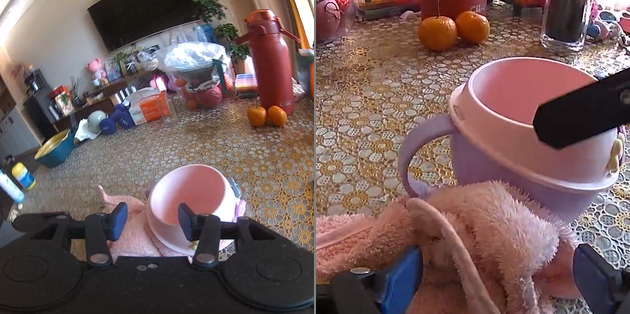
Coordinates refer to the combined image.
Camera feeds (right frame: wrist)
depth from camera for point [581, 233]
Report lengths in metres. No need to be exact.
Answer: The range from the camera to point [581, 233] is 0.25m.
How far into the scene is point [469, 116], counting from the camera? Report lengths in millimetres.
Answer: From where the picture was taken, point [469, 116] is about 184mm away.
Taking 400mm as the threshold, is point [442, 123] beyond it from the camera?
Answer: no
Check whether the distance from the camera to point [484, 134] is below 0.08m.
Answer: no
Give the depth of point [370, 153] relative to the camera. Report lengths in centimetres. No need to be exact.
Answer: Relative to the camera, point [370, 153] sits at a depth of 31cm.
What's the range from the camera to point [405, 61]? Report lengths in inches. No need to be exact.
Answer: From where the picture was taken, point [405, 61] is about 18in away.
